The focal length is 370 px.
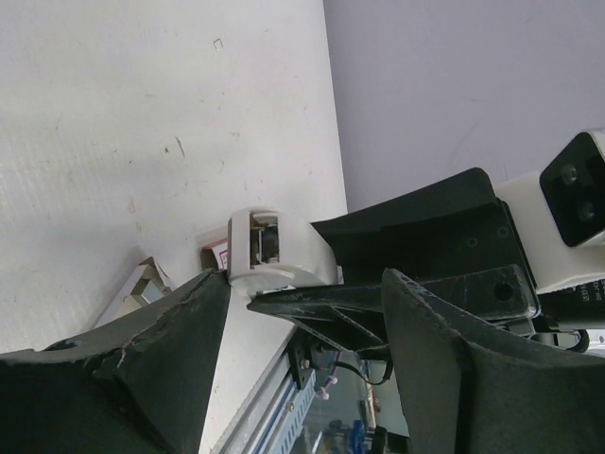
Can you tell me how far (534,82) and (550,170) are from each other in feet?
1.868

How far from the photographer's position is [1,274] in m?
0.156

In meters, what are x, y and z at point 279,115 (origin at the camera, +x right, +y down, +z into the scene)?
(-0.028, -0.138, 0.447)

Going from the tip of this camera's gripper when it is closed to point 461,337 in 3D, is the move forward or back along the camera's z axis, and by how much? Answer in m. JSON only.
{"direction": "back", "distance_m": 0.071}

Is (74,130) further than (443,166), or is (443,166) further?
(443,166)

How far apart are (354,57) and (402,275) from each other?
65.9cm

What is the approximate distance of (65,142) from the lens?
0.186 m

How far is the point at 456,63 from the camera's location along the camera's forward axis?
645 mm

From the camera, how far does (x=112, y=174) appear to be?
0.212 m

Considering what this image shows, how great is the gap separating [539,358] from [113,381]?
0.072 m

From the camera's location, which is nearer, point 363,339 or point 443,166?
point 363,339

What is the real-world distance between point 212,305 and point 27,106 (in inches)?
5.29

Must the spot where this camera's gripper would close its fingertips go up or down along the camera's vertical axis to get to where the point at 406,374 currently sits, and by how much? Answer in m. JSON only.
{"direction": "down", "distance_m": 0.025}

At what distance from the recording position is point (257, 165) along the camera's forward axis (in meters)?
0.387

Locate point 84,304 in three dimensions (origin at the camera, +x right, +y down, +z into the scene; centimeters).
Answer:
(-11.4, 3.8, 19.2)

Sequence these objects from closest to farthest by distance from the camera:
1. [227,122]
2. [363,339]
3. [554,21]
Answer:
[363,339], [227,122], [554,21]

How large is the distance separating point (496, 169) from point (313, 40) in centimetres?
39.9

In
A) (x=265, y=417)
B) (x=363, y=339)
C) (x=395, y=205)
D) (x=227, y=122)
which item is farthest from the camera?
(x=265, y=417)

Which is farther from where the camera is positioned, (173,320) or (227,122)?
(227,122)

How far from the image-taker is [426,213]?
0.591 feet

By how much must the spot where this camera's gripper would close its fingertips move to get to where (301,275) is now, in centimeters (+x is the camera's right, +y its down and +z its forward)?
(-0.1, 0.0, 0.0)

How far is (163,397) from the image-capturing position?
8.5cm

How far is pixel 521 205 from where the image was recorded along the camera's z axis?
18.0cm

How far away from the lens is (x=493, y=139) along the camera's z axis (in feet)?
2.172

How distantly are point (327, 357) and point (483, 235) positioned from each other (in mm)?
421

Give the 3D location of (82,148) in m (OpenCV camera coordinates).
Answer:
(-0.117, -0.044, 0.195)

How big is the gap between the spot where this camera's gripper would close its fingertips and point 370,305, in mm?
38
